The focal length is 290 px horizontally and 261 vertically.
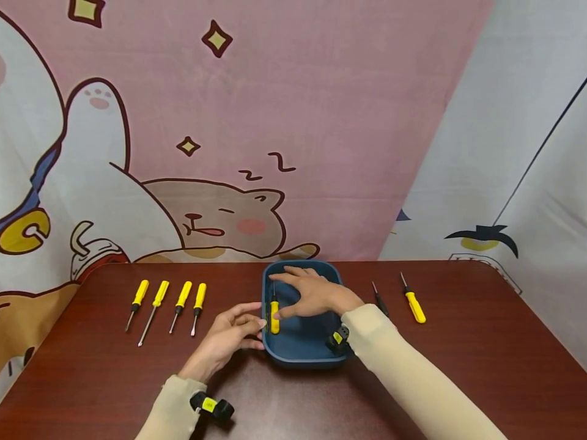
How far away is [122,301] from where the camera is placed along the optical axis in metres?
0.604

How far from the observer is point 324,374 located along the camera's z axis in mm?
513

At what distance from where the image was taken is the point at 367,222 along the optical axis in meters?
0.659

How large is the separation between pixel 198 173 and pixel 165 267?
12.88 inches

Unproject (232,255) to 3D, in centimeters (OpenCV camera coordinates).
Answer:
(-15.5, 9.9, 71.2)

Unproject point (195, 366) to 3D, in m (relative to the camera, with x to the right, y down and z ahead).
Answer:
(-0.146, 0.241, 0.413)

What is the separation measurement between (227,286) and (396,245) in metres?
0.421

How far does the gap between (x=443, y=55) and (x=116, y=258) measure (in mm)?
807

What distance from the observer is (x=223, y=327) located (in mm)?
469

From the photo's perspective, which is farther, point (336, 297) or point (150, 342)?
point (150, 342)

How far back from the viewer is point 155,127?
45.9cm

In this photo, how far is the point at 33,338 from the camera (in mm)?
514

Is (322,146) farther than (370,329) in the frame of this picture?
Yes

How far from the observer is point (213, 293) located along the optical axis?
2.110ft

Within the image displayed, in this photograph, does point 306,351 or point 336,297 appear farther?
point 306,351

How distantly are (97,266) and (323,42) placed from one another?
733 mm

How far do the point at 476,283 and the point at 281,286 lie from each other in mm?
449

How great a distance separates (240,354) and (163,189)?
1.267 ft

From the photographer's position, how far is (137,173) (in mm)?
522

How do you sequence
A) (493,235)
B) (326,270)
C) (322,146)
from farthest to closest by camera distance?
1. (493,235)
2. (326,270)
3. (322,146)

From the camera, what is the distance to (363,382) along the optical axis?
50.6 cm

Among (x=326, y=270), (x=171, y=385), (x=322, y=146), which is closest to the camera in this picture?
(x=171, y=385)

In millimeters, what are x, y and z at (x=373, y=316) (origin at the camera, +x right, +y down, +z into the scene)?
(113, 153, 424)
